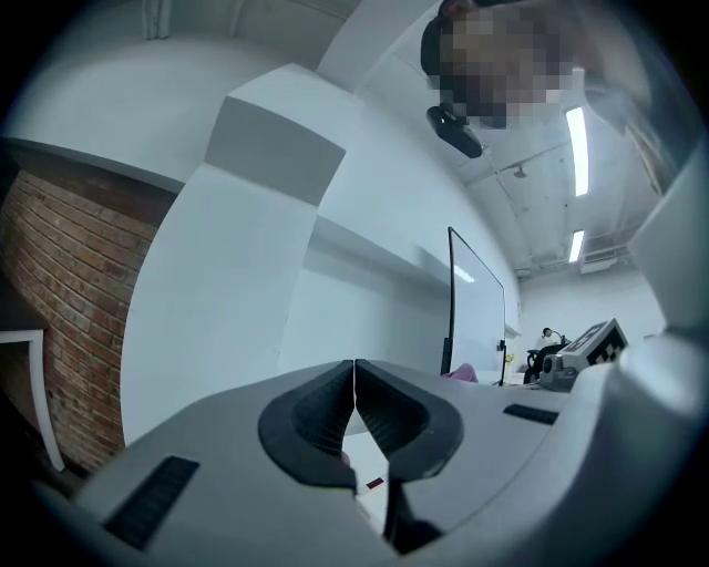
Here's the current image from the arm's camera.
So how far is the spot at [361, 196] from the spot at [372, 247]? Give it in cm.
23.4 cm

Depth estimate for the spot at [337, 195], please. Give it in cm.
61.6 cm

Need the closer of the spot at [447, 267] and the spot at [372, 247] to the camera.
the spot at [372, 247]

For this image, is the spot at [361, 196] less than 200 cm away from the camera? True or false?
true

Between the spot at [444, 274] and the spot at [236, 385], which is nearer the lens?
the spot at [236, 385]

